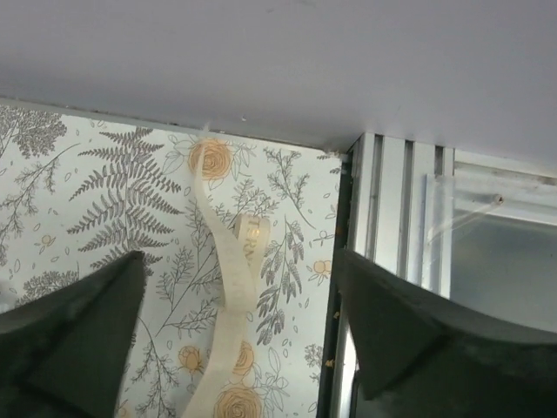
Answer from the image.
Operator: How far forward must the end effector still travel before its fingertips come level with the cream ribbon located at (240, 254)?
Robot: Roughly 102 millimetres.
